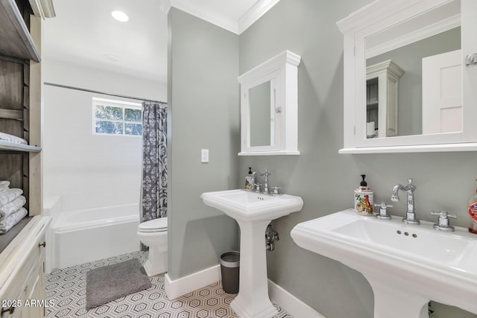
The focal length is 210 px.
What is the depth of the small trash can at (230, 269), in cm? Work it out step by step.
Edge pixels: (230, 251), (230, 293)
Real span ≈ 35.6 cm
Span in the image = 293 - 251 = 42 px
Depth = focal length × real span / span in the image = 210 × 35.6 / 42 = 178.0 cm
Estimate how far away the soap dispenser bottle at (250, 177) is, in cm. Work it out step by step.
Edge pixels: (250, 167), (249, 190)
Real span ≈ 20.6 cm
Span in the image = √((250 - 249)² + (190 - 167)²) = 23 px
Depth = focal length × real span / span in the image = 210 × 20.6 / 23 = 188.1 cm
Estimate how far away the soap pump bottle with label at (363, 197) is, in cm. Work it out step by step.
Edge pixels: (363, 174), (363, 214)
Real span ≈ 20.8 cm
Span in the image = 214 - 174 = 40 px
Depth = focal length × real span / span in the image = 210 × 20.8 / 40 = 109.2 cm
